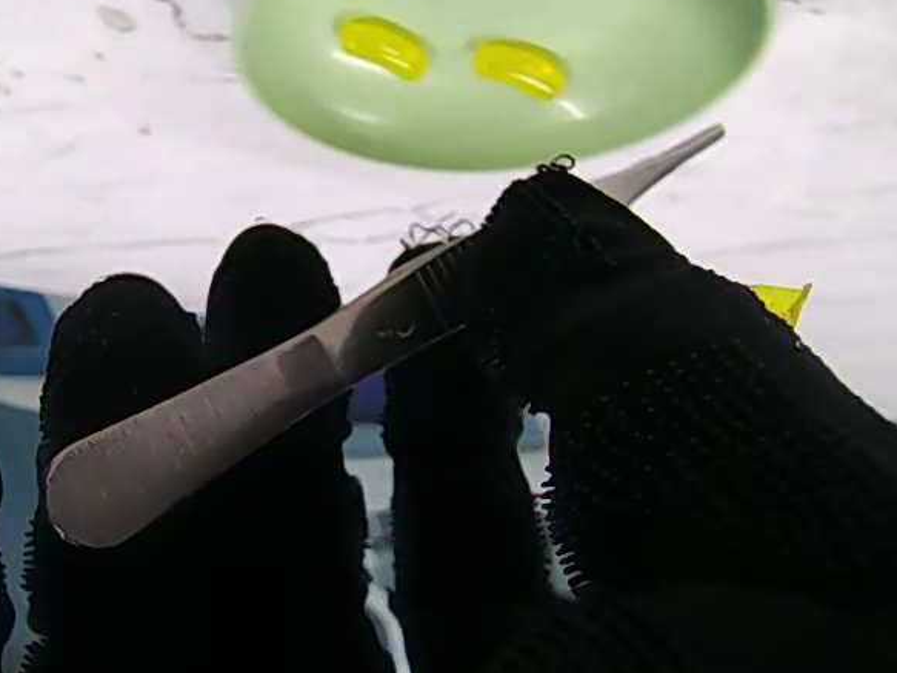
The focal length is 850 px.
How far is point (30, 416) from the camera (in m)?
0.588
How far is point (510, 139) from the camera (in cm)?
20.7
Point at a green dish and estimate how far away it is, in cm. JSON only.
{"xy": [513, 10], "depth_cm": 17.4}
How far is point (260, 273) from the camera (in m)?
0.121
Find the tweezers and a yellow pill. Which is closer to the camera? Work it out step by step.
Tweezers: pixel (130, 472), depth: about 9.8 cm
Yellow pill: pixel (376, 40), depth: about 18.2 cm
Compare the depths: 9.8 < 18.2
Closer to the camera: tweezers
